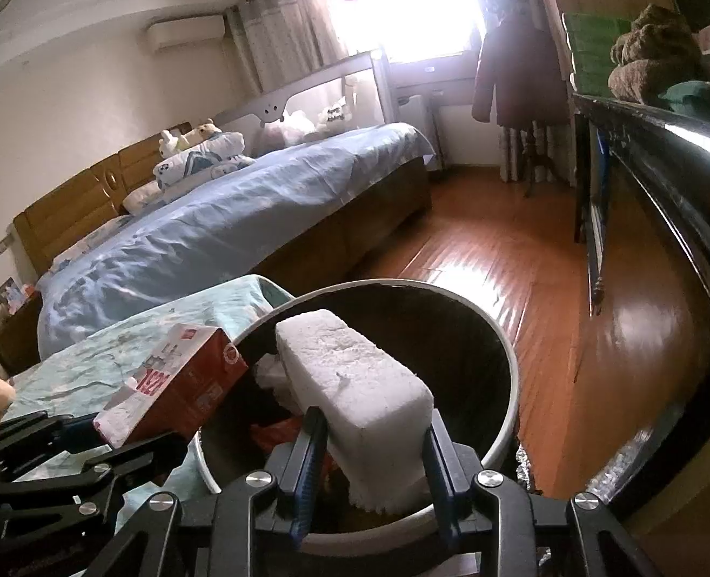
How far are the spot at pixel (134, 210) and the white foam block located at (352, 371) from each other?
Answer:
268.8 cm
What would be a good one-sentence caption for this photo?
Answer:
A gripper holds an object over a bin in a sunlit bedroom.
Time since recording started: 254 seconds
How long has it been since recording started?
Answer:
254 seconds
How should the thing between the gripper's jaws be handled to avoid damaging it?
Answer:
Grip it gently, without squeezing hard.
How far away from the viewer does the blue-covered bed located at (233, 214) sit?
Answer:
83.5 cm
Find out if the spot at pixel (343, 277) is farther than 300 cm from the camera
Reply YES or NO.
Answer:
NO
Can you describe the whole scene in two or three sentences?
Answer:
A bedroom with a glossy reddish-brown wooden floor is seen past black gripper jaws, which hold a white block over a round bin. A bed with a blue cover stands on the left, and a dark table runs along the right. Bright light comes in through a window at the back, near a coat hanging on a stand.
